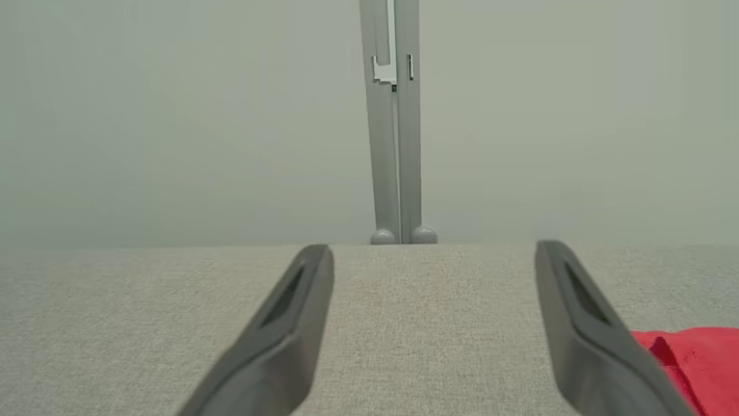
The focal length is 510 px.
Between point 17,47 and point 633,17, what's the distance? (in inches)
Around 33.4 in, point to point.
How far off is point 610,208 from whoever took this picture? (in inches)
Roughly 29.8 in from the viewpoint.
Figure out whether point 276,401 or point 509,19 is nearer the camera.
Point 276,401.
Could you estimate how far point 633,17 is from the camera? (in inches)
I'd estimate 25.7 in.
Which would the camera see as farther away: point 17,47 or point 262,406?
Point 17,47, it's more distant.
What's the range from the camera to point 216,51? (in inches)
About 28.5 in.
